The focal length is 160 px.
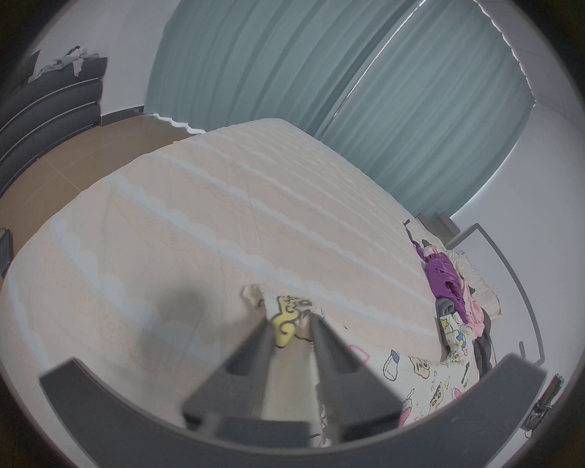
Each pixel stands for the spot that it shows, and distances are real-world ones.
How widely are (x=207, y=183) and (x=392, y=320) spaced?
0.288 metres

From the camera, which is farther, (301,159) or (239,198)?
(301,159)

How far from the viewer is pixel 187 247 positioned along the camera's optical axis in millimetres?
110

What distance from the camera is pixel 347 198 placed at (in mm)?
370

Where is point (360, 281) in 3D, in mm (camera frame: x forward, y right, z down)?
(188, 87, 61)

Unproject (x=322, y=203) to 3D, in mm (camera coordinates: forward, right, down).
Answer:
(275, 53, -54)

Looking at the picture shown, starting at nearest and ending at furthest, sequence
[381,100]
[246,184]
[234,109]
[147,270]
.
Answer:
[147,270] < [246,184] < [381,100] < [234,109]

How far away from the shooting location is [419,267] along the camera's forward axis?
36.1 centimetres

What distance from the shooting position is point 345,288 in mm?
166

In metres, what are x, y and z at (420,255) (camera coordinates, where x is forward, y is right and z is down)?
(0.424, 0.414, 0.068)

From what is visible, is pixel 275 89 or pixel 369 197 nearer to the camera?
pixel 369 197

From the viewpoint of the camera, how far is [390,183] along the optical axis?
1240mm

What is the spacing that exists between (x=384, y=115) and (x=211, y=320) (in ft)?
4.636

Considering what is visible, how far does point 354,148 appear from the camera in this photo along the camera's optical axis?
1.080 meters

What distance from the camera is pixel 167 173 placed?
0.143 metres

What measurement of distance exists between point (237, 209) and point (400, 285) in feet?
0.930

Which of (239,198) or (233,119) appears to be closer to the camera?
(239,198)

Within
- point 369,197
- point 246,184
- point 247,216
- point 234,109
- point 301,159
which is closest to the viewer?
point 247,216

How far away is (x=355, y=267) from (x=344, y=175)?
0.433m

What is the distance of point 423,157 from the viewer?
1.020m

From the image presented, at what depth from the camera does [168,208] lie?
120 mm

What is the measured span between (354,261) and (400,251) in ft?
0.738

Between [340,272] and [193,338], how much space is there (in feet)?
0.518
